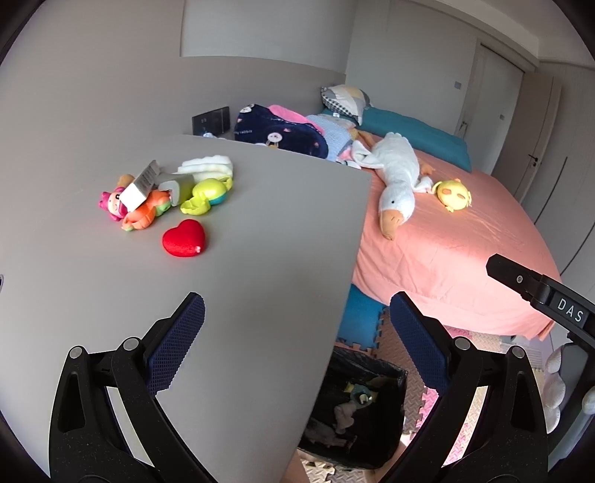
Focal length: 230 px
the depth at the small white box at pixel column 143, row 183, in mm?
Approximately 226 millimetres.
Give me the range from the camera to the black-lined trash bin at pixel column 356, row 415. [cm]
Approximately 62.3 centimetres.
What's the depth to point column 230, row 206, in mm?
Approximately 290 millimetres.
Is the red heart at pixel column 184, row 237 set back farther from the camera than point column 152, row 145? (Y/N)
N.
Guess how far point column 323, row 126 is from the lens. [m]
Approximately 1.026 metres.
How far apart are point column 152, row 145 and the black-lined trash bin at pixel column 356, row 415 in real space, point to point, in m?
Approximately 1.049 metres.
